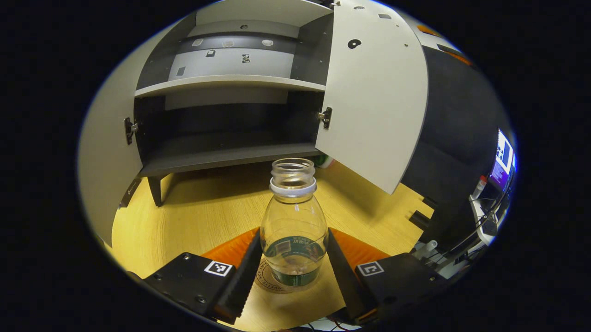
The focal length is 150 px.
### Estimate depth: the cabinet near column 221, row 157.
285 millimeters

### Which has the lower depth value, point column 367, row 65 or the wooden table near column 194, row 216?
Point column 367, row 65

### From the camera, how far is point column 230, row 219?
275 millimeters

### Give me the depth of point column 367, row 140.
243 millimeters

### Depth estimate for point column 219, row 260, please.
74 millimeters

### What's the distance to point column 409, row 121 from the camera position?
162 millimeters

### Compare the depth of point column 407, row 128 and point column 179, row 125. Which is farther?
Point column 179, row 125

